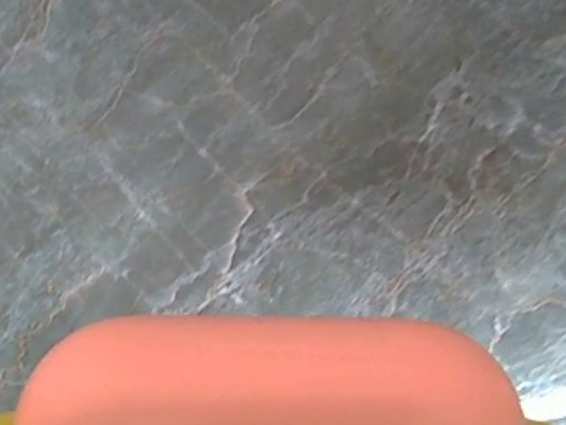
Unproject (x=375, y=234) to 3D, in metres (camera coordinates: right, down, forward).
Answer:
(0.019, 0.004, 0.140)

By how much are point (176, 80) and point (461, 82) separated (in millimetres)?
59

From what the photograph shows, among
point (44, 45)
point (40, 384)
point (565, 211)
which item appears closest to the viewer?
point (40, 384)

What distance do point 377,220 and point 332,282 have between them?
1.7cm

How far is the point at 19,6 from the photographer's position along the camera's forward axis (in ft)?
0.490

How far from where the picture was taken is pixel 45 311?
0.560ft

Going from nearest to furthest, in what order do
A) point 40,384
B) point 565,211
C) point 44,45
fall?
point 40,384
point 565,211
point 44,45

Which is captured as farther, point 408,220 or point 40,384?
point 408,220

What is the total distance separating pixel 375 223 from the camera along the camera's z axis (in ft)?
0.456

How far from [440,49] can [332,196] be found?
0.036 m

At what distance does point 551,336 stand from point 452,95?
0.171 ft

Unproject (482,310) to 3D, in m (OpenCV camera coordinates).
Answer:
(0.041, 0.020, 0.137)

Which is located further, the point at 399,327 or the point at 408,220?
the point at 408,220

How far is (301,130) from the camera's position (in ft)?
0.454

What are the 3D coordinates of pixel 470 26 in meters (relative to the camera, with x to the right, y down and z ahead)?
(0.035, -0.034, 0.124)

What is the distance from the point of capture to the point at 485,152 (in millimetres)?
129

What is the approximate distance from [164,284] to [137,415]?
8.9cm

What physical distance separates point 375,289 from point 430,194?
24 millimetres

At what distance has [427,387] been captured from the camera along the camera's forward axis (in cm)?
7.1

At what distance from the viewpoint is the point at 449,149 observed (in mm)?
131

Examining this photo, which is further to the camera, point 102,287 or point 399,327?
point 102,287

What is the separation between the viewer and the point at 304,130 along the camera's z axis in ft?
0.453

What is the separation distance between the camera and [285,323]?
0.255ft
